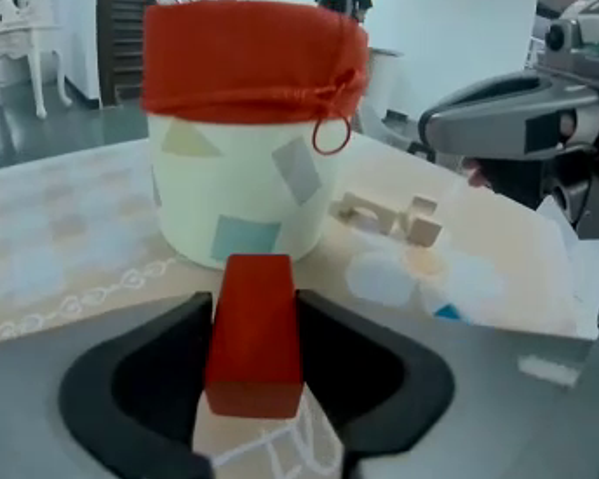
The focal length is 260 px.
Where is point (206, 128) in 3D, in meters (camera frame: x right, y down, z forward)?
(-0.053, -0.063, 0.135)

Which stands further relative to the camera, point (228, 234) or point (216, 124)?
point (228, 234)

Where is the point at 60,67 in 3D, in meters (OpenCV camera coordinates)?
(-2.053, -1.377, 1.336)

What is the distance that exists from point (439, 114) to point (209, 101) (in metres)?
0.14

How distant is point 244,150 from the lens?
0.15 metres

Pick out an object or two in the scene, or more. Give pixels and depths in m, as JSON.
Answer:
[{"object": "red block", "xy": [256, 328], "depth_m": 0.109}]

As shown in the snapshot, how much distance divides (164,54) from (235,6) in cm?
5.2

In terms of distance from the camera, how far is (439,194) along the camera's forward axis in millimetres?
401

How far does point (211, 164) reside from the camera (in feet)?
0.50

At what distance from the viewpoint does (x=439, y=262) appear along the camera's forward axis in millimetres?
275

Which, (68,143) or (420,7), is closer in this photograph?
(68,143)

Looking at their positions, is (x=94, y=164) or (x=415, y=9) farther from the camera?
(x=415, y=9)

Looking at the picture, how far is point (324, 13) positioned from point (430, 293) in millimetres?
237

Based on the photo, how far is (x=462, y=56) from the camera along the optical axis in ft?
7.08

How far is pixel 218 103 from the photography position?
123 millimetres

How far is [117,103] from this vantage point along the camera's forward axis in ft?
5.83

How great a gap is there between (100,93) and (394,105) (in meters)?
3.17

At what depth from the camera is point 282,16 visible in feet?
0.33
